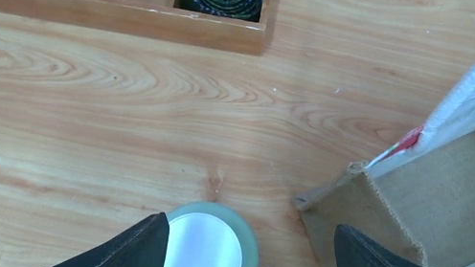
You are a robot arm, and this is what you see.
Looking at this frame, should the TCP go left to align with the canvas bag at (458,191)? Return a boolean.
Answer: False
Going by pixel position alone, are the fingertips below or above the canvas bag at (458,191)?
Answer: The fingertips appear below the canvas bag at (458,191) in the image.
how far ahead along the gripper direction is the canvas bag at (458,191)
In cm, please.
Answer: 15 cm in the pointing direction.
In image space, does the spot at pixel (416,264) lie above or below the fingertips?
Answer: In the picture, the spot at pixel (416,264) is below the fingertips.
